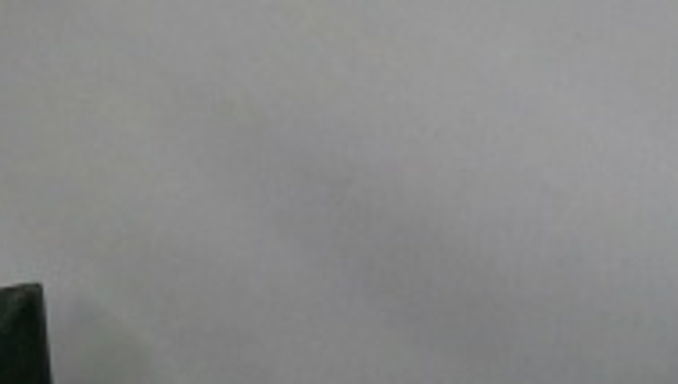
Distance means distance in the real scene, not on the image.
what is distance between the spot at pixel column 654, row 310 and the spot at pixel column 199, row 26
Approx. 9.2cm.
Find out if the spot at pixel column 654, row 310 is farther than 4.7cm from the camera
Yes.
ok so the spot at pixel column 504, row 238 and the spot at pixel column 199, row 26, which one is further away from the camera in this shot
The spot at pixel column 199, row 26.
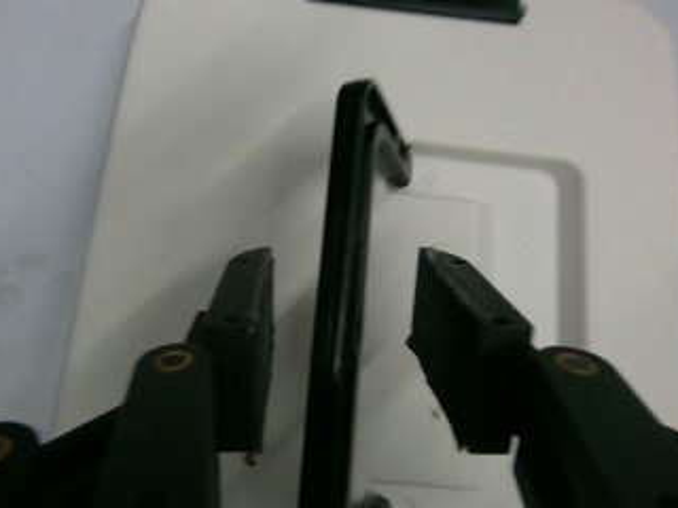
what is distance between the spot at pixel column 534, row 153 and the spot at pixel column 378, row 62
Approx. 5.5cm.
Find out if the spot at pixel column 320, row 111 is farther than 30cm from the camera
No.
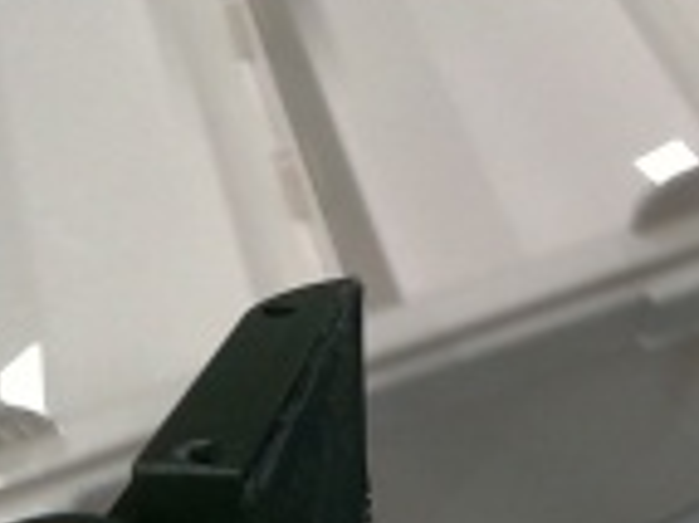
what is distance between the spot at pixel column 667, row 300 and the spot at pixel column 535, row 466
Approx. 5.5cm.
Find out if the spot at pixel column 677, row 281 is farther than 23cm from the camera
No.
